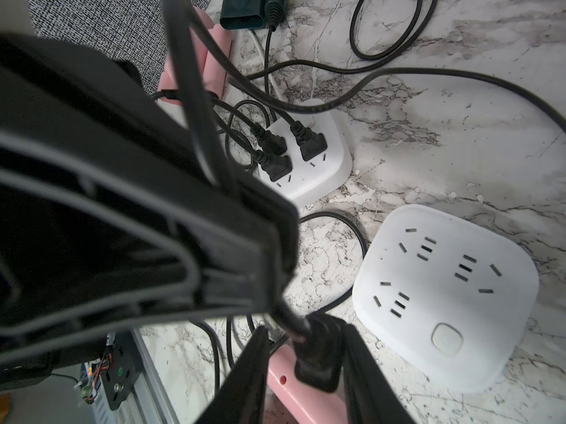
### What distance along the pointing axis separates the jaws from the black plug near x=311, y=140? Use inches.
6.3 in.

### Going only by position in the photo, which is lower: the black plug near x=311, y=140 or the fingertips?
The fingertips.

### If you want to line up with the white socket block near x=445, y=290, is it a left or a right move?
Right.

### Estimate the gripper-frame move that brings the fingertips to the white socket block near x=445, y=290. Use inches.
Right 3.7 in, down 1.2 in, forward 2.3 in.

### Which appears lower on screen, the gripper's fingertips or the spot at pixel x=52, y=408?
The spot at pixel x=52, y=408.

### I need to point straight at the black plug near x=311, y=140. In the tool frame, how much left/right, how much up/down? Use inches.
Right 0.1 in, up 1.6 in.

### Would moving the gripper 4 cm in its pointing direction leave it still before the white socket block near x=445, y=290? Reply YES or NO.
YES.

